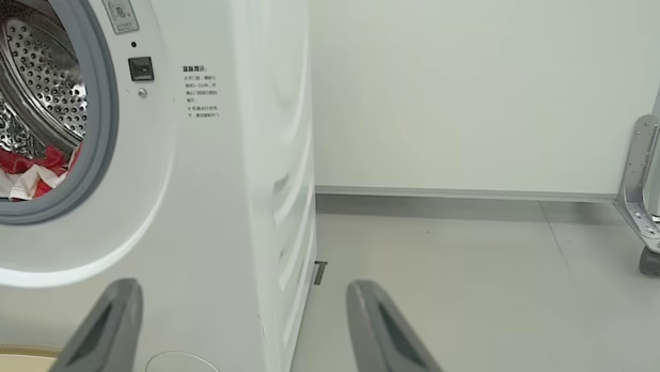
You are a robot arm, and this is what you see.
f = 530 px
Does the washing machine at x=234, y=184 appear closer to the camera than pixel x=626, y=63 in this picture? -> yes
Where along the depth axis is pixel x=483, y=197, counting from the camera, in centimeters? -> Maybe 117.9 cm.
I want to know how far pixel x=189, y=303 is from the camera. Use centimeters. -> Somewhere near 55.9 cm.
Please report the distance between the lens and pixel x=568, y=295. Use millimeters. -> Close to 977 mm.
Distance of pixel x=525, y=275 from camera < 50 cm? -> no
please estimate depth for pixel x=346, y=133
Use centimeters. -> About 112.1 cm.
